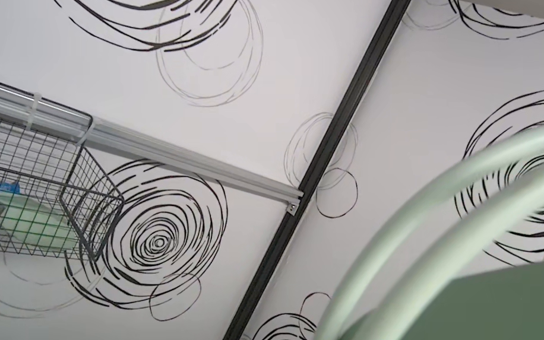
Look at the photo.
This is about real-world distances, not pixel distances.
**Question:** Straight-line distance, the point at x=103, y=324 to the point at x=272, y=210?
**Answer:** 16.4 in

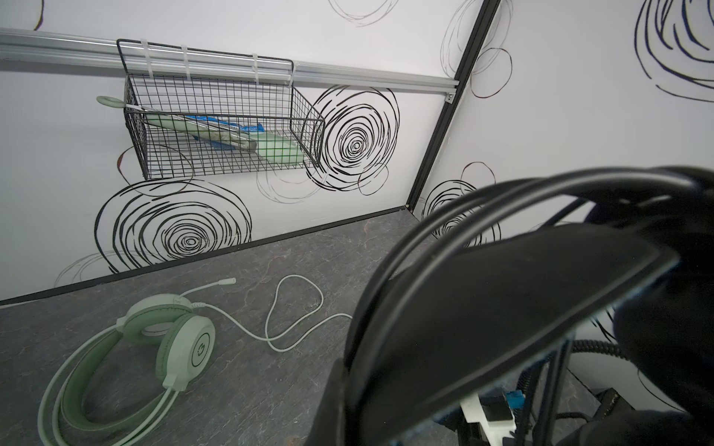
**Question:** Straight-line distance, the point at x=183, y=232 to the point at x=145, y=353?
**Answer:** 10.3 in

